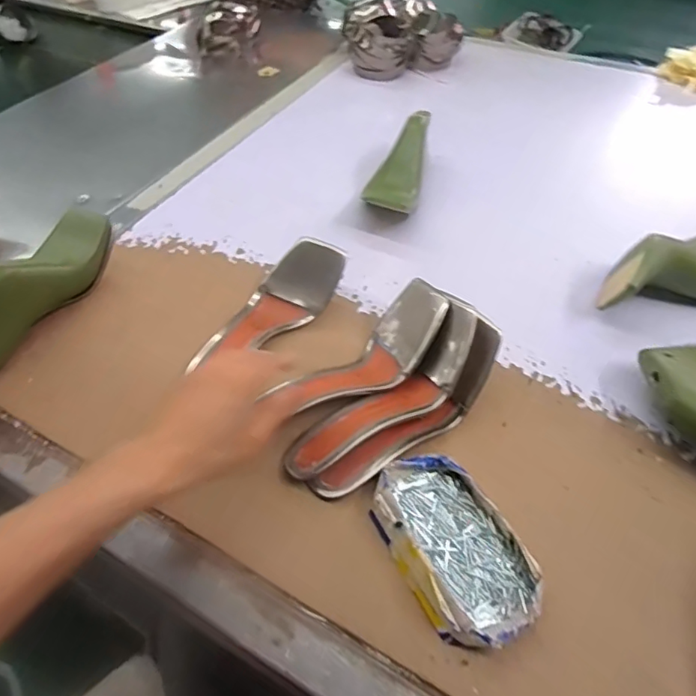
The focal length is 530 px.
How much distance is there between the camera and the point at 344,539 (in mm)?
419

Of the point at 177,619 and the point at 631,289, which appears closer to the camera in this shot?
the point at 631,289

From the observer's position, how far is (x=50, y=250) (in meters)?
0.543

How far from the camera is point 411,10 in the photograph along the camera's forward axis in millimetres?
963

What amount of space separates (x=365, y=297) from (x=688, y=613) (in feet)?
1.216

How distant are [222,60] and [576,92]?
718mm

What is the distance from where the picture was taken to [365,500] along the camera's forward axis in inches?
17.24

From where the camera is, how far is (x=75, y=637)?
2.905ft

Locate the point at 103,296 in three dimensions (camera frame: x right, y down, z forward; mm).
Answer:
(-274, -58, 563)

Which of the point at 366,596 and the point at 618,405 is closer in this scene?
the point at 366,596

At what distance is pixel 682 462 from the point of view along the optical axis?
0.487m

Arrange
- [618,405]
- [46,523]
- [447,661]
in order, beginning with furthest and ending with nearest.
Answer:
[618,405]
[447,661]
[46,523]

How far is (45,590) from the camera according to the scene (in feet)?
0.965

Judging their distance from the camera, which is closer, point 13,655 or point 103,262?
point 103,262

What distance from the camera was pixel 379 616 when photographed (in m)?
0.389

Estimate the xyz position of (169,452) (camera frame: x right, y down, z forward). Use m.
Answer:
(-0.115, 0.066, 0.336)

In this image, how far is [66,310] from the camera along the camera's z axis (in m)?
0.541

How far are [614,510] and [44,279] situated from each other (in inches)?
20.91

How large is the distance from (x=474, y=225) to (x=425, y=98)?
1.301ft

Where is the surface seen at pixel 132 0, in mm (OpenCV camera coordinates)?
(-547, -887, 1214)

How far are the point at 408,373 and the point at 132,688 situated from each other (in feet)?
1.037

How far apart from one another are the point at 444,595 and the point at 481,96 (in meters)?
0.911

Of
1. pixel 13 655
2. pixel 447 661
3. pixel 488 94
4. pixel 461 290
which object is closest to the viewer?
pixel 447 661
